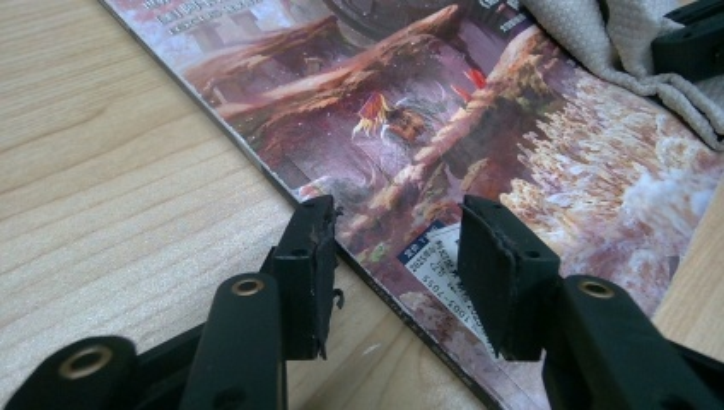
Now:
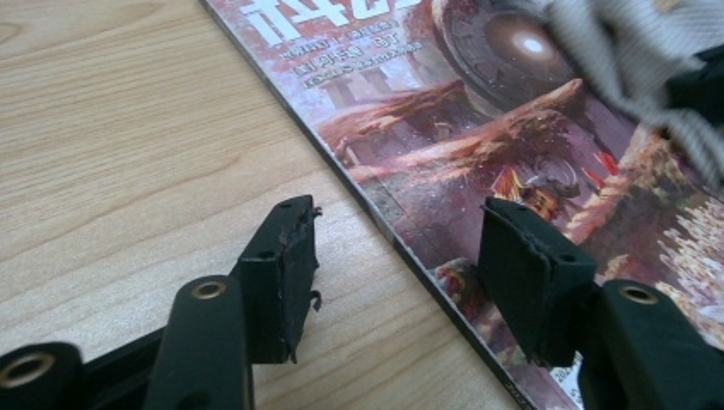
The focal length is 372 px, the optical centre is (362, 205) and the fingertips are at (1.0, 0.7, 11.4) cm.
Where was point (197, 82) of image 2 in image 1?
[55, 39]
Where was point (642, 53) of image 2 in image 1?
out of view
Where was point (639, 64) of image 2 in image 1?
out of view
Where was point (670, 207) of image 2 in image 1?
[530, 113]
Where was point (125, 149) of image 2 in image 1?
out of view
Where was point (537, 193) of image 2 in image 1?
[404, 114]
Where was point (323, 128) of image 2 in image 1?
[189, 72]
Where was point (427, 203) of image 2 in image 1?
[294, 131]
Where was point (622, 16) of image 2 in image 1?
out of view
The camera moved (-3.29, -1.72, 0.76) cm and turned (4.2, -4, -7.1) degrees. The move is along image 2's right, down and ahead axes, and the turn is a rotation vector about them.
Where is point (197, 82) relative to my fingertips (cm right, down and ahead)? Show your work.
Same point in image 1: (55, 39)
Lens distortion: small
Corrected for the turn = (55, 39) rotated by (-4.2, 4, 7.1) degrees = (124, 46)
Disparity in x = 124 - 197 = -73 px
Pixels from centre = 124 - 362 = -238 px
Depth = (focal length * move right - pixels from centre * move ahead) / disparity = (372 * (-3.29) - (-238) * 0.76) / (-73) = (-1223.88 - (-180.88)) / (-73) = -1043 / (-73) = 14.3 cm
Right of the camera = (x - centre x) * depth / focal length = (197 - 362) * 14.3 / 372 = -6.3 cm
Down from the camera = (y - centre y) * depth / focal length = (82 - 205) * 14.3 / 372 = -4.7 cm
Offset = (right, down, depth) - fingertips = (-6.3, -4.7, 14.3) - (1.0, 0.7, 11.4) = (-7.3, -5.4, 2.9) cm
Is that point where the fingertips would close? no
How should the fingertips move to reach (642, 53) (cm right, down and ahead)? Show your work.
Same point in image 1: out of view, so can't triangulate
Depth ≈ 16.2 cm
Right of the camera ≈ 12.4 cm
Down from the camera ≈ -6.7 cm
Offset = (right, down, depth) - fingertips = (12.4, -6.7, 16.2) - (1.0, 0.7, 11.4) = (11.4, -7.4, 4.8) cm
Is that point where the fingertips would close? no
